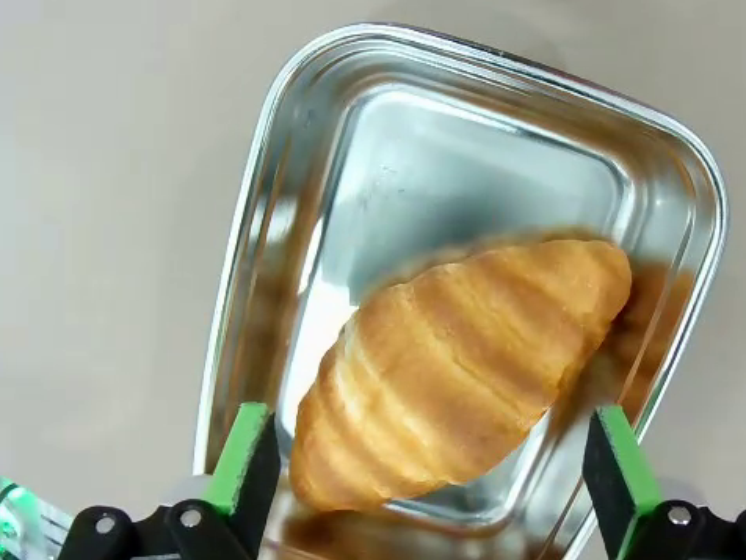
> To pick up the bread at [439, 374], how wide is it across? Report lengths in m.
0.067
> What depth would a depth sensor at the camera report for the shiny steel tray at [408, 145]? Report lengths in m.
0.187
> Please tell me the depth of the bread at [439, 374] as seen from the camera. Report lengths in m.
0.164
